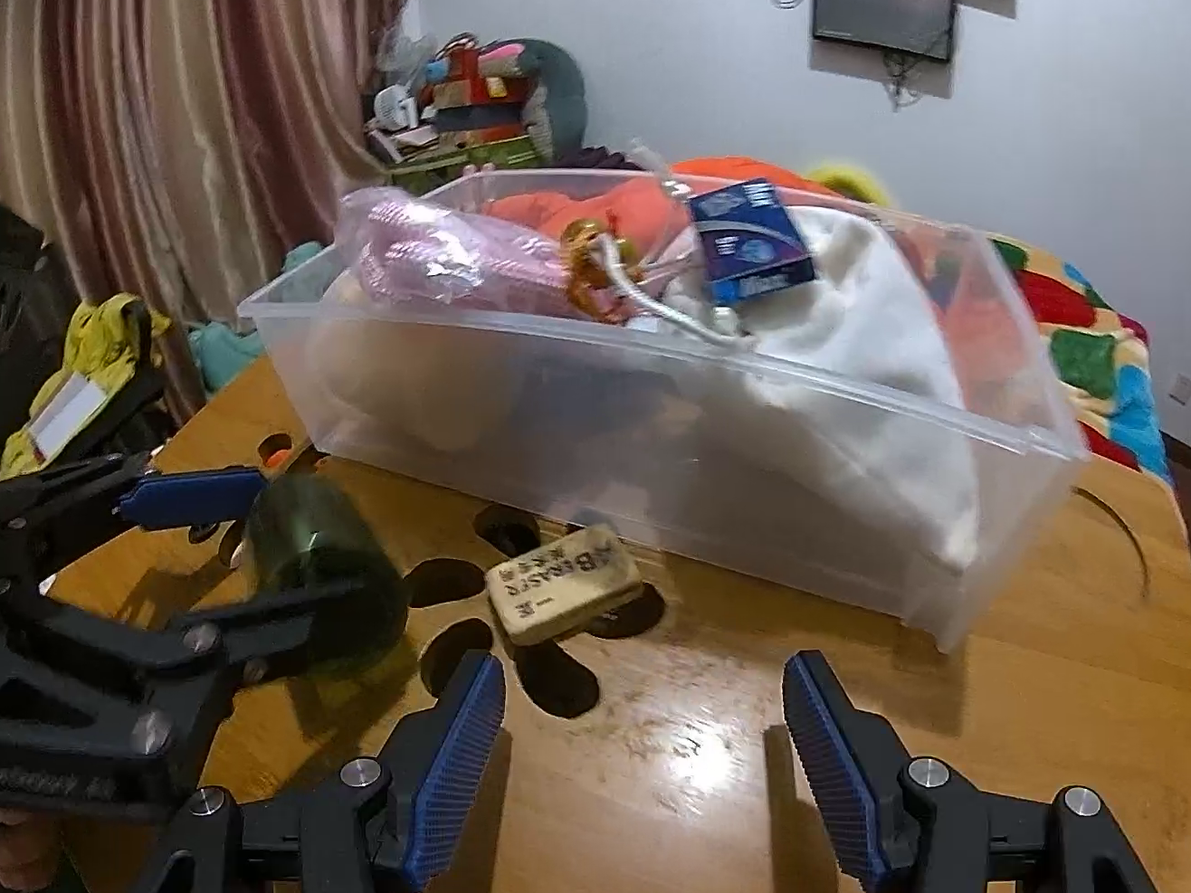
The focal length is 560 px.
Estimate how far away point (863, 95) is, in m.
1.16
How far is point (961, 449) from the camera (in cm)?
9.9
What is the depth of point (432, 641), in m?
0.15
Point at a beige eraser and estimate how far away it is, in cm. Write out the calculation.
Position in the image: (546, 594)
Edge pixels: (496, 615), (632, 557)
Size in pixels = √((632 - 496)² + (615 - 557)²) = 148 px
Real size ≈ 4.1 cm
Distance = focal length · real size / size in pixels = 560 · 4.1 / 148 = 15.5 cm
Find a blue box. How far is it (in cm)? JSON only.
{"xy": [757, 251], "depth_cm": 12.3}
